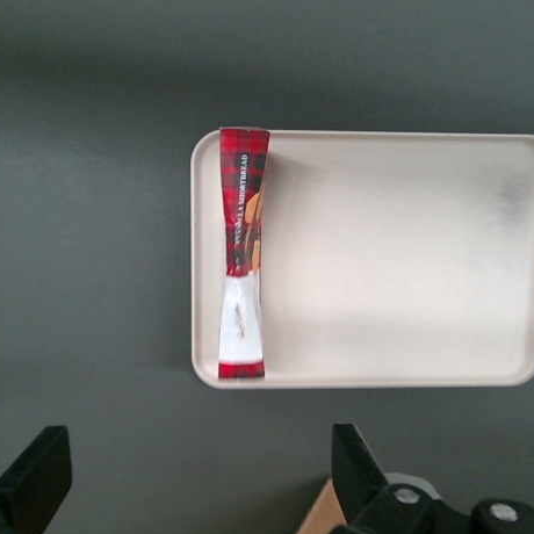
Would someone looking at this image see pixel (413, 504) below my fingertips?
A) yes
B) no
A
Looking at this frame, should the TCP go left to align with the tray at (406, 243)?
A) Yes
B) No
B
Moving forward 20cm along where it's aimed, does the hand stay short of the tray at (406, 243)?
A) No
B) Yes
B
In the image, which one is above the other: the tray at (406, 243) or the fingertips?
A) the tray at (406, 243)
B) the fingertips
A
